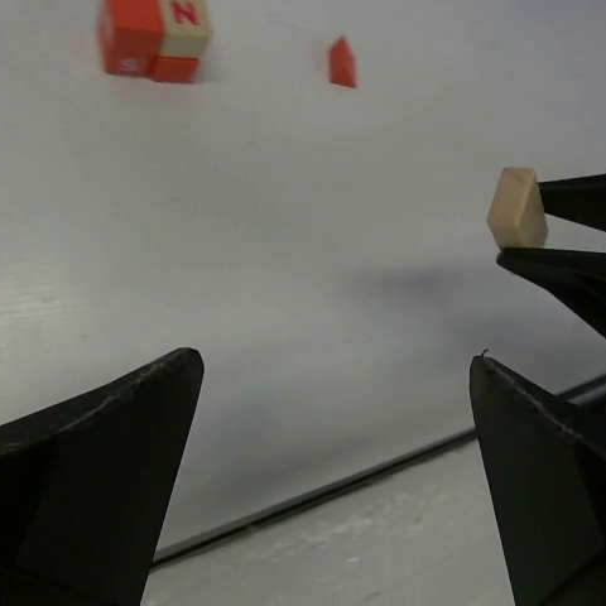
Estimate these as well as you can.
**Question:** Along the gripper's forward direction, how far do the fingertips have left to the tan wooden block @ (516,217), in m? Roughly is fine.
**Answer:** 0.09 metres forward.

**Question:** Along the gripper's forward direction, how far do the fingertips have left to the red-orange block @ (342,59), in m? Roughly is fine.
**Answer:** 0.35 metres forward.

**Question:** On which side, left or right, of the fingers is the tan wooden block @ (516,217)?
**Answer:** Going by the photo, right.

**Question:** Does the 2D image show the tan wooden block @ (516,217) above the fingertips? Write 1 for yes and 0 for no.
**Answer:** 1.

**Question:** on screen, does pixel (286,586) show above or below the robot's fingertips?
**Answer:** Pixel (286,586) appears below the robot's fingertips in the photo.

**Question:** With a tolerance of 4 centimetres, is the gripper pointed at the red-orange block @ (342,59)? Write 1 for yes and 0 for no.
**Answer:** 0

